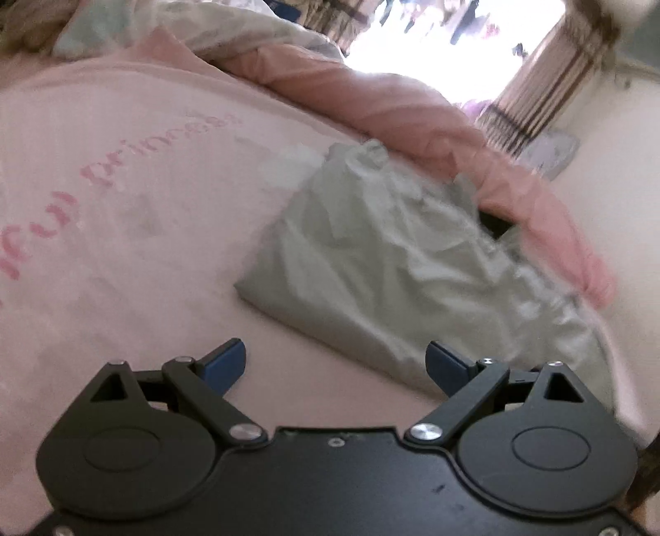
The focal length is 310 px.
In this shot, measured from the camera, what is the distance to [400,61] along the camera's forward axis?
255.4 centimetres

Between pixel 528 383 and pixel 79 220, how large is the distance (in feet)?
0.79

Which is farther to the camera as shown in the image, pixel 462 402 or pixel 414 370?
pixel 414 370

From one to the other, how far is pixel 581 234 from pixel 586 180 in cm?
146.8

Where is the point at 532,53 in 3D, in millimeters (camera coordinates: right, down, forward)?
(1649, -1790, 1687)

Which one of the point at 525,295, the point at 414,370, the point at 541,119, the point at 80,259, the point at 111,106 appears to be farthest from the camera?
the point at 541,119

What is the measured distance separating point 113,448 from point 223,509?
0.096 feet

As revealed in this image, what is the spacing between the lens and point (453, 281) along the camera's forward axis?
0.860 feet

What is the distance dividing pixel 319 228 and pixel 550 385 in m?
0.18

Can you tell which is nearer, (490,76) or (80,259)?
(80,259)

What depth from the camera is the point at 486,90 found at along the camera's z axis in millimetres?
2167

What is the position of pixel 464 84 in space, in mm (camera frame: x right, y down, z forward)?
(1259, -1794, 2423)

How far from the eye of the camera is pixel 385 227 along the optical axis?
0.25m

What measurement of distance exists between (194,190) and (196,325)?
0.12 metres

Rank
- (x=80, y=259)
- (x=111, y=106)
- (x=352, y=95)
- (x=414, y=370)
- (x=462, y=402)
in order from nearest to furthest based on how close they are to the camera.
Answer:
(x=462, y=402)
(x=80, y=259)
(x=414, y=370)
(x=111, y=106)
(x=352, y=95)

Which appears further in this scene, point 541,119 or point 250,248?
point 541,119

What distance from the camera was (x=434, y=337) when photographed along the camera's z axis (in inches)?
8.59

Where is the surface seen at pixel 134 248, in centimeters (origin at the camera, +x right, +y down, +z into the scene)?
(-12.3, -1.1, 15.5)

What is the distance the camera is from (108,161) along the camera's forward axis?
0.18 m

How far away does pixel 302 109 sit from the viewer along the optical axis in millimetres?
514

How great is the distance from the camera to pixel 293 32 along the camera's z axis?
0.54 m

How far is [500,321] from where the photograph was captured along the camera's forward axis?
27.2cm

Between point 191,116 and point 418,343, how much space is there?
326 millimetres
